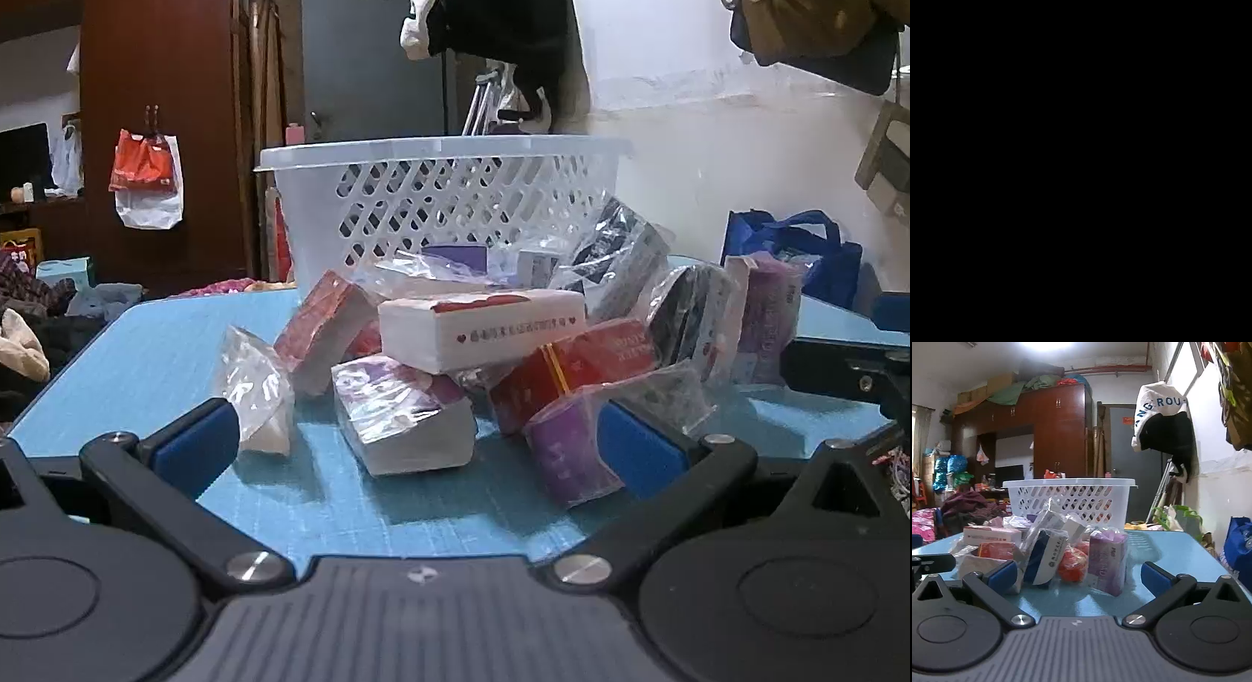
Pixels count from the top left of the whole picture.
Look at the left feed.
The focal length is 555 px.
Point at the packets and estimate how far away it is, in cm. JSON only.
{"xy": [477, 337], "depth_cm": 19.6}
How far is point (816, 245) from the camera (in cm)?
72.0
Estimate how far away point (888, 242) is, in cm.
58.1
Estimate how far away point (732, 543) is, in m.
0.06
